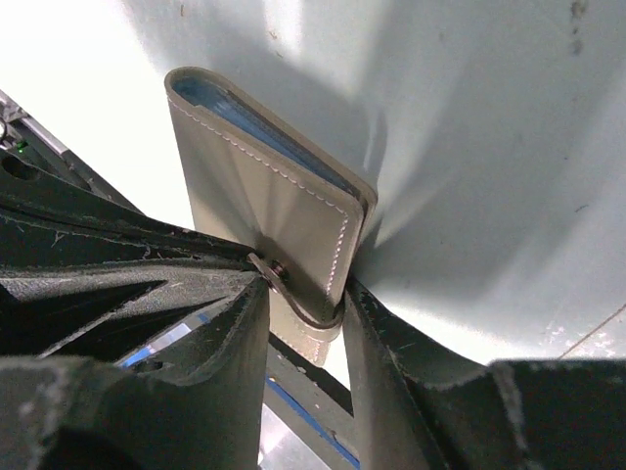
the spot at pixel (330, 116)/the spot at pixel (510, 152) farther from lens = the spot at pixel (330, 116)
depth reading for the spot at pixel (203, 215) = 16.4 centimeters
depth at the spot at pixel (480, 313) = 10.8 centimeters
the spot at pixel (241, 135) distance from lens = 11.8 centimeters
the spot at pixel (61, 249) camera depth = 11.0 centimeters
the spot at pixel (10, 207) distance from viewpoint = 10.8 centimeters
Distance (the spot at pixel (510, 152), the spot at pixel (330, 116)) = 4.4 centimeters
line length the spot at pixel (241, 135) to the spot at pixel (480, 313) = 8.0 centimeters
